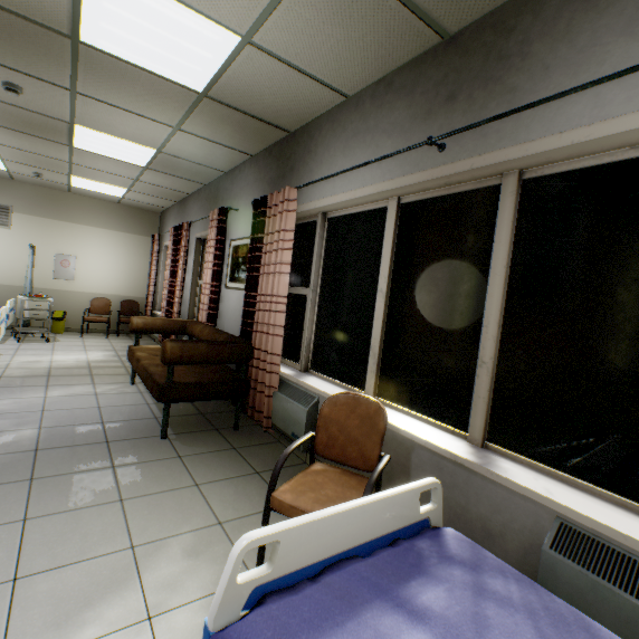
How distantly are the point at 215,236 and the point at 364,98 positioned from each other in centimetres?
308

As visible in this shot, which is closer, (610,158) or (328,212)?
(610,158)

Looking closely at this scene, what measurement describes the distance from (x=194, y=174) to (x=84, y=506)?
5.05 m

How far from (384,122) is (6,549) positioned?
11.8ft

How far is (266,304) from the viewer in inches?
153

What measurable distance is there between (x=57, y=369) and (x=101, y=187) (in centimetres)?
414

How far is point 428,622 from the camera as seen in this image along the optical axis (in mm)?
1027

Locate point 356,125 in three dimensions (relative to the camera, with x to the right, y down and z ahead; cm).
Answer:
(32, -167, 303)

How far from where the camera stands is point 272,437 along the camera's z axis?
3.78 metres

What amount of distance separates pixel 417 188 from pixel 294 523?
7.42ft

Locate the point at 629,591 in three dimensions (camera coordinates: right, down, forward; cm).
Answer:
(117, 103, 137)

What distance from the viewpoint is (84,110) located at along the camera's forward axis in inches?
156

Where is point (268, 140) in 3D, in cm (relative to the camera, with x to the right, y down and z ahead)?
(-60, -212, 418)

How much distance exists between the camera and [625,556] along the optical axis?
145 centimetres

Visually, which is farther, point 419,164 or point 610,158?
point 419,164

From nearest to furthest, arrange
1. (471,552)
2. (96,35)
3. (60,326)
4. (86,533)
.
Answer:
1. (471,552)
2. (86,533)
3. (96,35)
4. (60,326)

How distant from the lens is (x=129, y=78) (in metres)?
3.23

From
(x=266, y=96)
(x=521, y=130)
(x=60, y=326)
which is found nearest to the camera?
(x=521, y=130)

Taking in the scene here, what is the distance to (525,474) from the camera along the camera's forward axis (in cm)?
183

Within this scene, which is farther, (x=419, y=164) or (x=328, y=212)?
(x=328, y=212)

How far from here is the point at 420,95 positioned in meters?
2.48

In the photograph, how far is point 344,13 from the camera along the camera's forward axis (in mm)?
2201

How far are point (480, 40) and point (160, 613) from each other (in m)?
3.49
